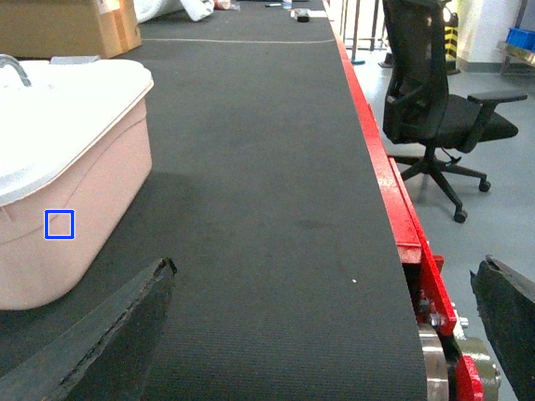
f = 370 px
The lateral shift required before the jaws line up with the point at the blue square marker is 0.209 m left.
